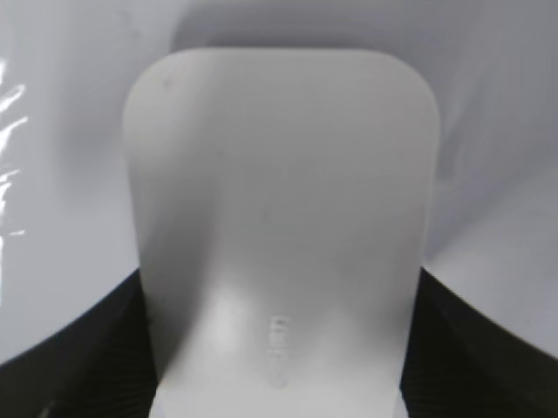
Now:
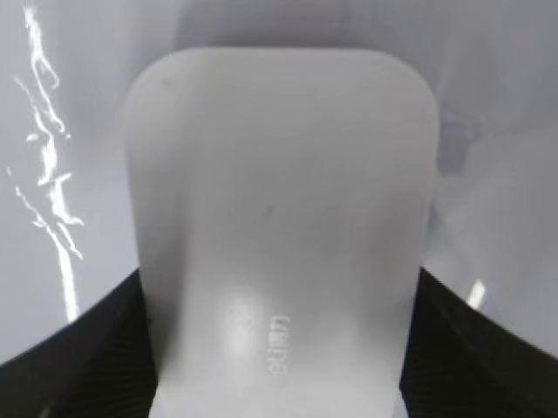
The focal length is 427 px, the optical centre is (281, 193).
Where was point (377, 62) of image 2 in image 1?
moved
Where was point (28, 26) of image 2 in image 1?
out of view
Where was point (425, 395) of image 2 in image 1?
on the gripper
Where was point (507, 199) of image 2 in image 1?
out of view
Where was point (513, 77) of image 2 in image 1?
out of view
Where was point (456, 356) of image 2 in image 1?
on the gripper
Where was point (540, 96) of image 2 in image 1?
out of view
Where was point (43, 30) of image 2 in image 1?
out of view
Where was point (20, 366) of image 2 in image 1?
on the gripper
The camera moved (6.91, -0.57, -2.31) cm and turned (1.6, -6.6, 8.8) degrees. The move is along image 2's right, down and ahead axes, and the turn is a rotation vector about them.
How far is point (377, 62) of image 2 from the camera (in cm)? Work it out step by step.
Same point in image 1: it moved, so can't triangulate
Depth ≈ 8.3 cm
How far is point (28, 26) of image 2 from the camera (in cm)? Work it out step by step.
Same point in image 1: out of view, so can't triangulate
Depth ≈ 12.9 cm
